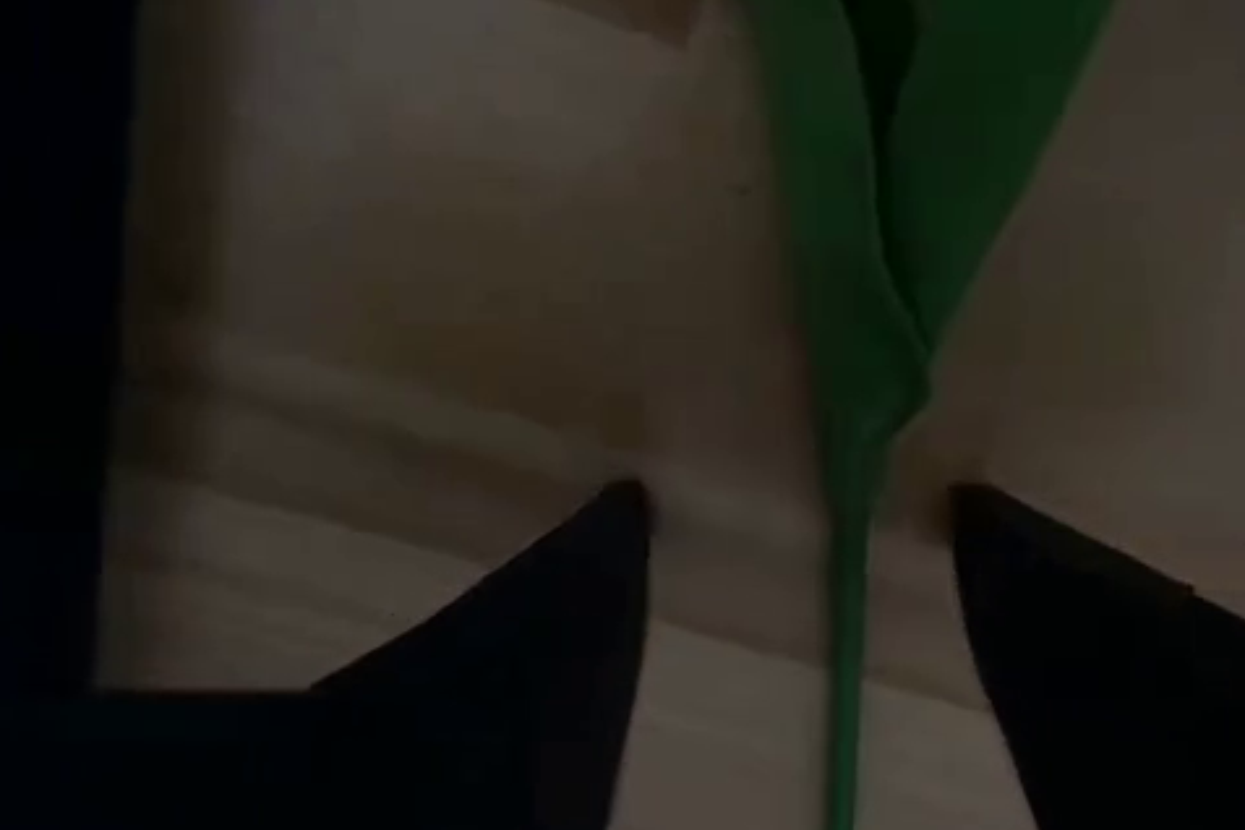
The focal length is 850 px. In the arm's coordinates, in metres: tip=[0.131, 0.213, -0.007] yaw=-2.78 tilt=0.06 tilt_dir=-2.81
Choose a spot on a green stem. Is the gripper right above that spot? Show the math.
Green stem: pixel (846, 664)
Spot straight below the gripper: (808, 519)
Gap right in the image ≈ 0.006 m
Gap up in the image ≈ -0.023 m
Image right, in the arm's axes = (cos(yaw), sin(yaw)) = (cos(-2.78), sin(-2.78)) = (-0.935, -0.354)
Image up, in the arm's axes = (-sin(yaw), cos(yaw)) = (0.354, -0.935)
Move = gap right × image right + gap up × image up = 0.006 × (-0.935, -0.354) + (-0.023) × (0.354, -0.935) = (-0.014, 0.019) m
Goal = tip + move = (0.131, 0.213) + (-0.014, 0.019) = (0.117, 0.232) m
Distance to move = √((-0.014)² + 0.019²) = 0.024 m
Lined up (within 0.02 m)? 0.024 ≥ 0.02, so no
